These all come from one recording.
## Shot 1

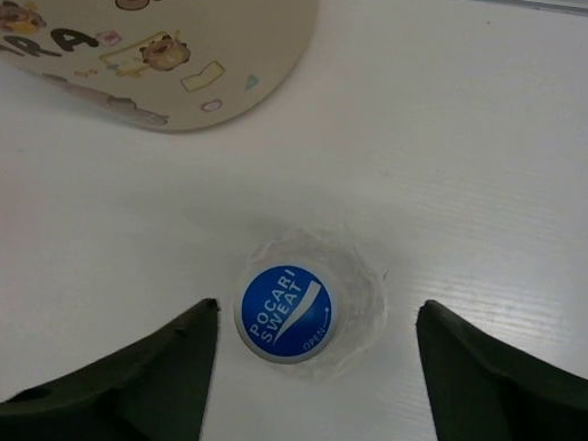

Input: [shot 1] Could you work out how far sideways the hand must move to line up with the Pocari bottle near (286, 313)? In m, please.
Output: 0.008 meters left
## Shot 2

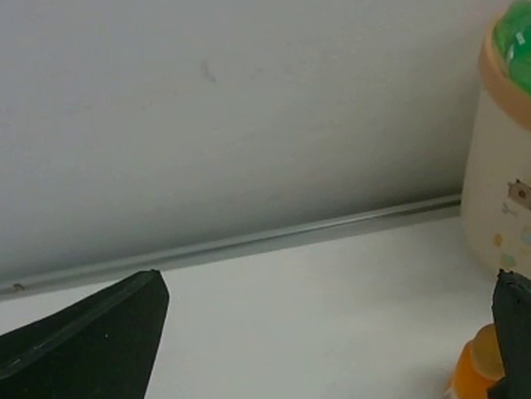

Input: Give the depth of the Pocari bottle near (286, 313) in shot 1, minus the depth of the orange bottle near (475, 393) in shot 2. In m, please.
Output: -0.366 meters
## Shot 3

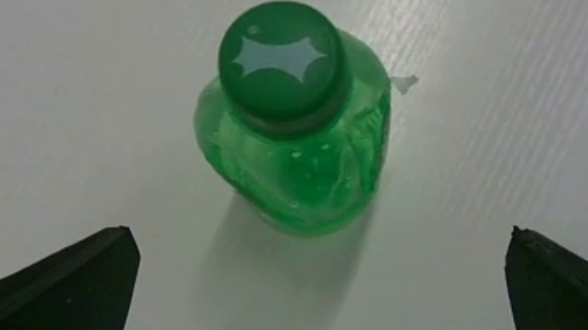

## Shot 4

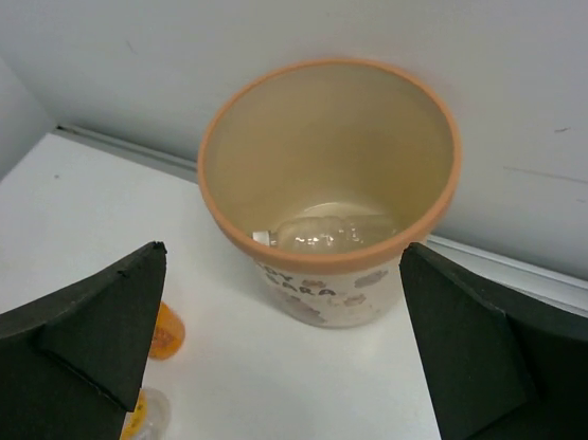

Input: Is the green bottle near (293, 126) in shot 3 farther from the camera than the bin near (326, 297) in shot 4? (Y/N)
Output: N
